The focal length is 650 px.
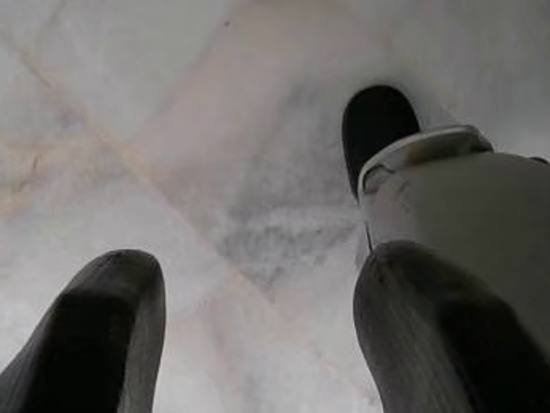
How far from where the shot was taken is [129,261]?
9.1 centimetres

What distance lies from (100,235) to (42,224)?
2.63 inches

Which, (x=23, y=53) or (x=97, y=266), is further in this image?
(x=23, y=53)

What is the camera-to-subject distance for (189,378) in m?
0.690

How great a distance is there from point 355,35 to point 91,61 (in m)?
0.264

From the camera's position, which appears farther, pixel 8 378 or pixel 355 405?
pixel 355 405

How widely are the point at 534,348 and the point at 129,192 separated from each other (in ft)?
2.038

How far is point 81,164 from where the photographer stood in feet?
2.181

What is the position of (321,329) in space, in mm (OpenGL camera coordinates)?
(47, -126, -670)

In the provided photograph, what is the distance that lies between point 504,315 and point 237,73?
0.590 metres

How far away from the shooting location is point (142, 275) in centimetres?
8.7

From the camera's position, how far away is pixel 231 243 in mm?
666

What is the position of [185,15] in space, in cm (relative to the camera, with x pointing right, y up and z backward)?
(-9.0, 19.0, -64.1)

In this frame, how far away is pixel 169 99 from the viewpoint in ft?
2.135

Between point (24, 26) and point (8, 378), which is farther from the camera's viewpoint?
point (24, 26)

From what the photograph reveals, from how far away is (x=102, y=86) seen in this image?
65.3 cm

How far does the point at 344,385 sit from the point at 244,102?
1.012 feet

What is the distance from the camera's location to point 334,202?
2.140 ft

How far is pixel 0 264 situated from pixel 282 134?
0.339 metres

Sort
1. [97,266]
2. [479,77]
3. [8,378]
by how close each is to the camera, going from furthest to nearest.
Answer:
1. [479,77]
2. [97,266]
3. [8,378]

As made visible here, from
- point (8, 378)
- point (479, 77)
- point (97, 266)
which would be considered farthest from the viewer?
point (479, 77)

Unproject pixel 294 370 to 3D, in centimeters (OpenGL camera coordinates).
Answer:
(2.0, -17.2, -67.9)

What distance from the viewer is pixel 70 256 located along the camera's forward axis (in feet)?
2.226
